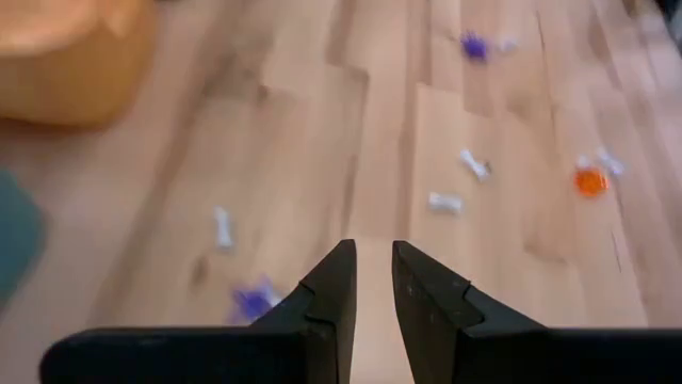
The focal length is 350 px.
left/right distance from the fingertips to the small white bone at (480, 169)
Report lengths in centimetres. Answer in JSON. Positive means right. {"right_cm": 9.8}
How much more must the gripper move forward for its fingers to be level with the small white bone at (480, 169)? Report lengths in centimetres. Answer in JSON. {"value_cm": 17.0}
